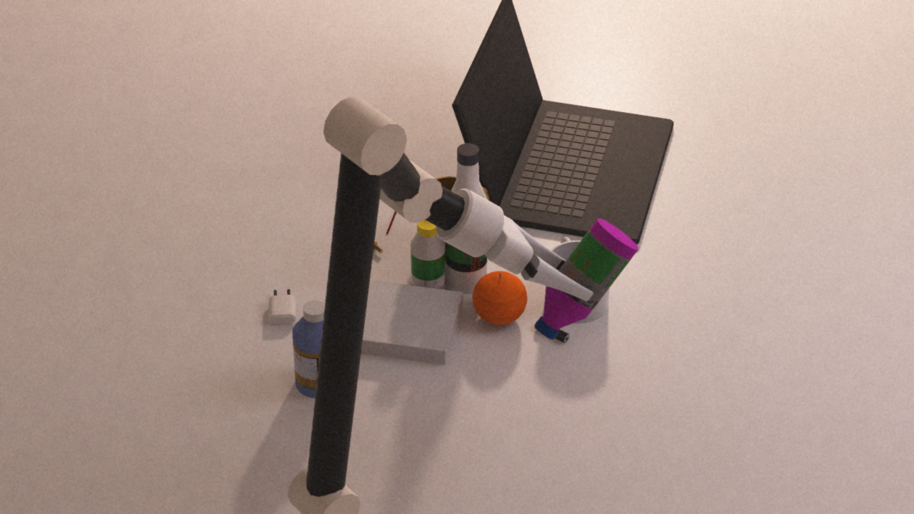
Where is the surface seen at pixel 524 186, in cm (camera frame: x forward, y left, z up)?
(275.2, -10.3, 10.7)

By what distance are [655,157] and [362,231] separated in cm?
104.7

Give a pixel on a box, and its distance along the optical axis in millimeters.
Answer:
[410,322], 2482 millimeters

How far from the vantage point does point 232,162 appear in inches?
110.88

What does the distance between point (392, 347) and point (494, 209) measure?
1.336ft

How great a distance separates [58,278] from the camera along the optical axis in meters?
2.589

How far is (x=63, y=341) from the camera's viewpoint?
8.145ft

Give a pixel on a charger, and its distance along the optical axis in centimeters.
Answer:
[282,308], 251.4 centimeters

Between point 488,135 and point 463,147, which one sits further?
point 488,135

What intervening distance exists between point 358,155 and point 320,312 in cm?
57.3

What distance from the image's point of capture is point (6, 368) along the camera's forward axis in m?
2.438

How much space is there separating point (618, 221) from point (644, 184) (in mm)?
105

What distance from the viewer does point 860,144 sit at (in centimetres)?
287.0

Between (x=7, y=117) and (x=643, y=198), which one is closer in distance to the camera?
(x=643, y=198)

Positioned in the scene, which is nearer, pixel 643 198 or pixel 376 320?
pixel 376 320

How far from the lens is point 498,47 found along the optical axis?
2.766 metres

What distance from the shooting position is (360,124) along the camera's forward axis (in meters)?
1.794

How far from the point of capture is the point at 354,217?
185.1cm

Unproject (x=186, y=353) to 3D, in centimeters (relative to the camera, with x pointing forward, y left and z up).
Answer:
(246.5, 37.0, -13.2)
